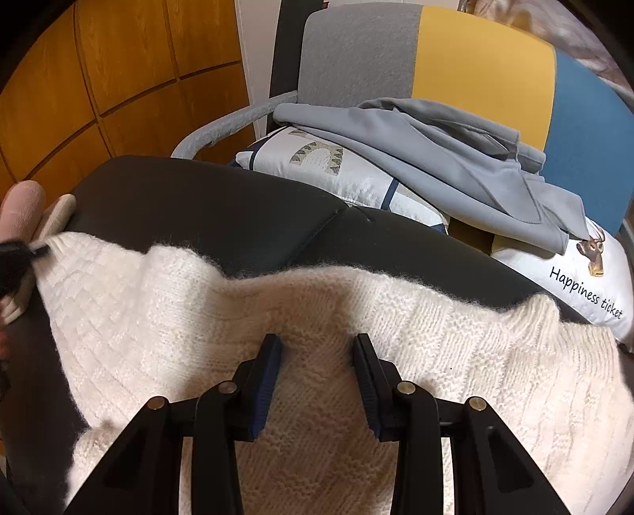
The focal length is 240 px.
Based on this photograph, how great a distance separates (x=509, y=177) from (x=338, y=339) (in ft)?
1.709

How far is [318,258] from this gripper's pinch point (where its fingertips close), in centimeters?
6.9

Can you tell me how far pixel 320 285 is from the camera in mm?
127

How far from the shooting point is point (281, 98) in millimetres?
605

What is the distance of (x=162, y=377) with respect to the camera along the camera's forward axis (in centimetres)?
10.5

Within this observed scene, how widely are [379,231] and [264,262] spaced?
0.304ft

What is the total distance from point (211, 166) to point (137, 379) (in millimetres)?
288

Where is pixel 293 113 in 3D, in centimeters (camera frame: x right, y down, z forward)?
(-6.1, -43.1, 53.8)

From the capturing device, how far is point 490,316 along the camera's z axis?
0.110 metres

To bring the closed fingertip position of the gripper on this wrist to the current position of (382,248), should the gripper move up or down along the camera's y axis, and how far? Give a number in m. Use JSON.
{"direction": "up", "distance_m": 0.057}

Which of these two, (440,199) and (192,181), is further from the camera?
(440,199)

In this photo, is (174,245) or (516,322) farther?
(174,245)

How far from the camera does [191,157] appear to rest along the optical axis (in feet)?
1.487

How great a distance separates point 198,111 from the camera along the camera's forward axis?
0.830 m

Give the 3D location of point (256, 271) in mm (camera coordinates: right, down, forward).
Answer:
(-44, -4, 173)

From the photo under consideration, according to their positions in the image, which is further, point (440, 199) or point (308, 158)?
point (308, 158)

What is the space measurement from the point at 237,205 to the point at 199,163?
16.2 cm

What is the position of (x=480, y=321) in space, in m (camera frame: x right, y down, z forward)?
(0.089, 0.024, 0.110)

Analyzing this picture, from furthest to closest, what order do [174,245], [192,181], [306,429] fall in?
[192,181] > [174,245] > [306,429]

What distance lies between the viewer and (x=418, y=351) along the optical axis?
10.7cm

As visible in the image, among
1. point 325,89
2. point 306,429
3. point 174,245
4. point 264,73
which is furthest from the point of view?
point 264,73

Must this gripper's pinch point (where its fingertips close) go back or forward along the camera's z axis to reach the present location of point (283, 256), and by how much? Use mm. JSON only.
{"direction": "forward", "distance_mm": 52}

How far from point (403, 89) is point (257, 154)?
1.374 ft

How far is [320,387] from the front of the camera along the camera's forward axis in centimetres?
10.1

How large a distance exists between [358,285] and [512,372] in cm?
10.0

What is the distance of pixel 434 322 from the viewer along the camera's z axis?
4.46 inches

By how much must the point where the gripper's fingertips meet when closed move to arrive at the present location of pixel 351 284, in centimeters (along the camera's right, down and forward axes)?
(1.7, -3.3, -0.3)
